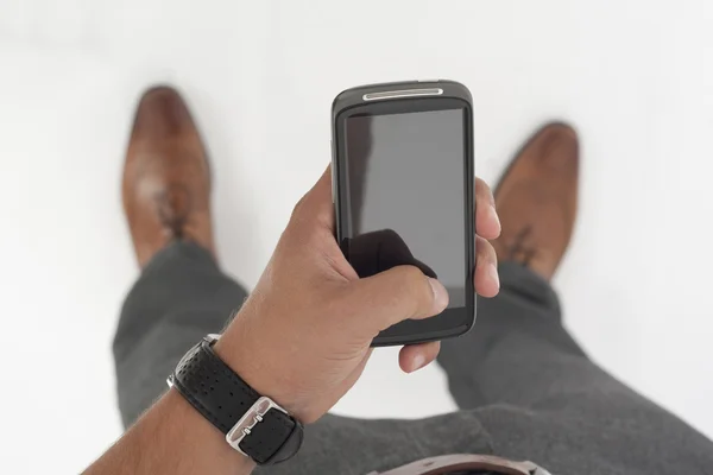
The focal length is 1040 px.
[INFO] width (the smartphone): 0.063 m
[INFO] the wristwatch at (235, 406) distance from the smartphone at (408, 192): 0.122 m
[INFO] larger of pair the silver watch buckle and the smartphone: the smartphone
